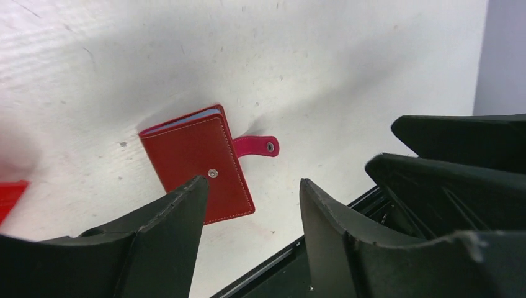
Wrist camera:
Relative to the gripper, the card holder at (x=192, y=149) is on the left.
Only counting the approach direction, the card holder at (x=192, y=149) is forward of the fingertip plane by 63 millimeters.
